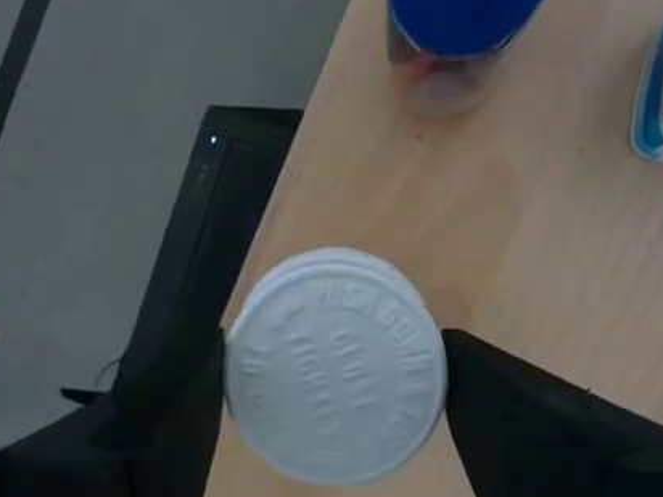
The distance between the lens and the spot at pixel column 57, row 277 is 123.3 cm.
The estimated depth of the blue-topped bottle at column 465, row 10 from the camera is 11.8 cm.
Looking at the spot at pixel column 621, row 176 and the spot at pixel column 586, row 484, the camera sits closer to the spot at pixel column 586, row 484.
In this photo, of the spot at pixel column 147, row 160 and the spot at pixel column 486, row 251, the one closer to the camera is the spot at pixel column 486, row 251.
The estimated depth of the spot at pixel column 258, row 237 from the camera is 19.3 cm.
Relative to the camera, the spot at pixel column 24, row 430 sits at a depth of 122.7 cm.
